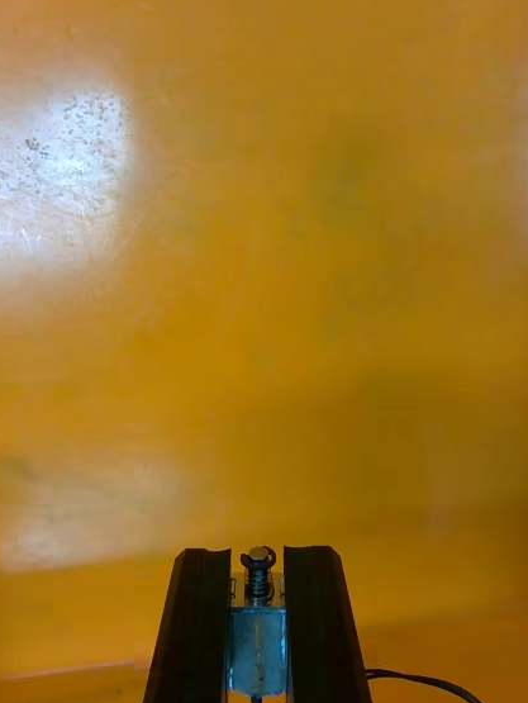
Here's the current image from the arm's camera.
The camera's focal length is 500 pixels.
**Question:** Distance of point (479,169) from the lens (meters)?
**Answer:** approximately 0.169 meters

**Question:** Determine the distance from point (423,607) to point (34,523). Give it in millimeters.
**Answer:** approximately 168 millimeters

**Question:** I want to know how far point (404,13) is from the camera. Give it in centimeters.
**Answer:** approximately 15.3 centimeters

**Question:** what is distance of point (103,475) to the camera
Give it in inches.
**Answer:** approximately 7.6 inches

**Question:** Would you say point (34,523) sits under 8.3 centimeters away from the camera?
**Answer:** nope

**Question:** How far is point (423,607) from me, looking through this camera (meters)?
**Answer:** approximately 0.221 meters

